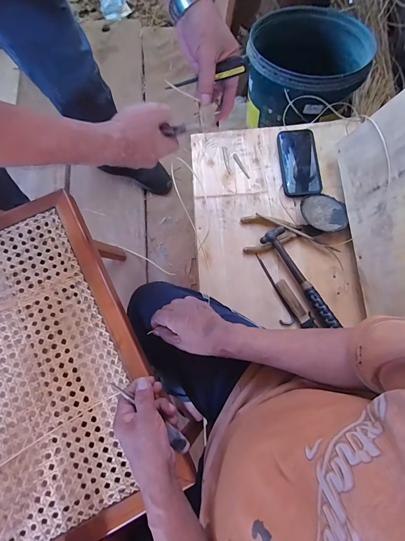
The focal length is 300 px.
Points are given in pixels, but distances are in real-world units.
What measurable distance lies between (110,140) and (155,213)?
0.662 meters

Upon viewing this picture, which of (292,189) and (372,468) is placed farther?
(292,189)

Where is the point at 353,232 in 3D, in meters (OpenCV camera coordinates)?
(0.298, -0.075, 0.597)

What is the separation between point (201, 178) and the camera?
692 mm

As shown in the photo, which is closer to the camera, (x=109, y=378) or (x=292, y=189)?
(x=109, y=378)

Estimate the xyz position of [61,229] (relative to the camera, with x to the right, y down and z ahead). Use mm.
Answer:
(-238, -68, 508)

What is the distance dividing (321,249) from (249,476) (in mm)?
453

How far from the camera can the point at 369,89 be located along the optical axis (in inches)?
37.73

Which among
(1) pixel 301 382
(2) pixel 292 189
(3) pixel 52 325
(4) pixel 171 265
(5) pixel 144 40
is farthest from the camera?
(5) pixel 144 40

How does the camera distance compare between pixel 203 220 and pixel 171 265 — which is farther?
pixel 171 265

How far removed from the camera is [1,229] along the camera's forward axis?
0.506m

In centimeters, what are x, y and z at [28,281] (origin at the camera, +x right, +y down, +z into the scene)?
(-28.0, 1.8, 48.6)

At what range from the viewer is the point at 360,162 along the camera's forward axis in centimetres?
59.0

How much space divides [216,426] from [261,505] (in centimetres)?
17.7

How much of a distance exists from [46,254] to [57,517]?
372mm

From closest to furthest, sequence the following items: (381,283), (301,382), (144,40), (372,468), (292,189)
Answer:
1. (372,468)
2. (301,382)
3. (381,283)
4. (292,189)
5. (144,40)

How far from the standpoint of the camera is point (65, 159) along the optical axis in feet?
1.126

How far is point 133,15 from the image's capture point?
1444mm

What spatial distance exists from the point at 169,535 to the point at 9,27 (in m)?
0.871

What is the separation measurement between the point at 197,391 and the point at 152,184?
74.3 centimetres

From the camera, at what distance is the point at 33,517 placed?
1.316 ft

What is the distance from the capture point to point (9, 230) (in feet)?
1.662

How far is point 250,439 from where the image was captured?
0.348 m
